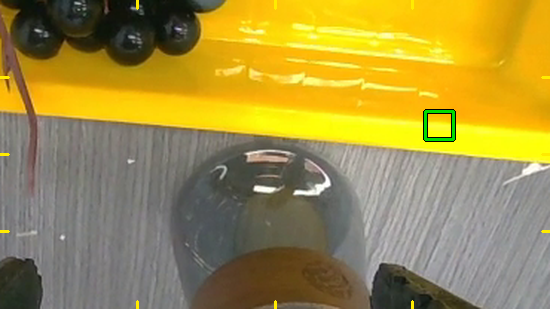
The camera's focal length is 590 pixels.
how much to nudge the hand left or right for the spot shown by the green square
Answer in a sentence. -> The side offset from the fingertips to the spot shown by the green square works out to 7.9 cm to the right.
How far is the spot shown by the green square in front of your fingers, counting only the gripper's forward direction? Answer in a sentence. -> Along the gripper's pointing direction, the spot shown by the green square lies ahead of the fingertips by 6.3 cm.
